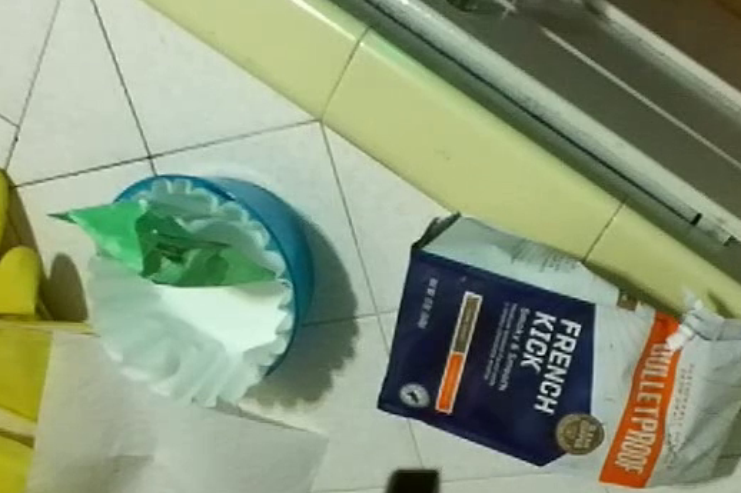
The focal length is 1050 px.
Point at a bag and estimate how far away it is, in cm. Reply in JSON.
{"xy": [592, 385], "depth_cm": 50.1}
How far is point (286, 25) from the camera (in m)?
0.533
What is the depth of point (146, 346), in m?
0.577
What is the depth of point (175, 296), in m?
0.586
